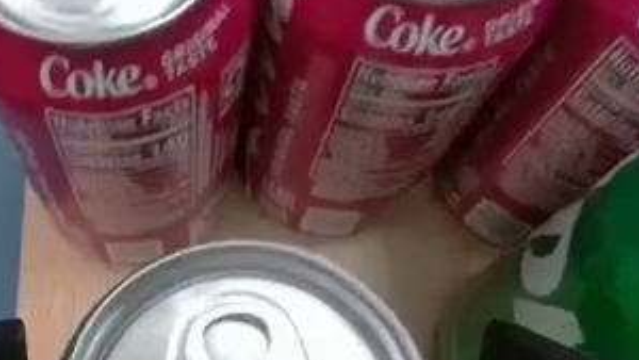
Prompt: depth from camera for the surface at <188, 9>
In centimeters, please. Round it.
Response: 12 centimeters.

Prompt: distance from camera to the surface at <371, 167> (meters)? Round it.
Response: 0.18 meters.

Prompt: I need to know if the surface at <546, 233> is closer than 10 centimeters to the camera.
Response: No.

